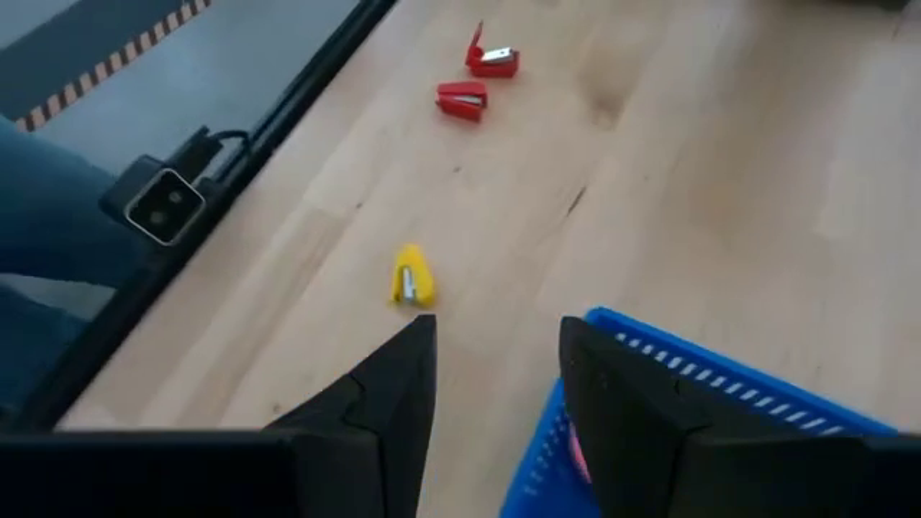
**Question:** Do you know how far the fingertips are from the yellow stapler located at 410,278? No need to be exact.
**Answer:** 19 cm.

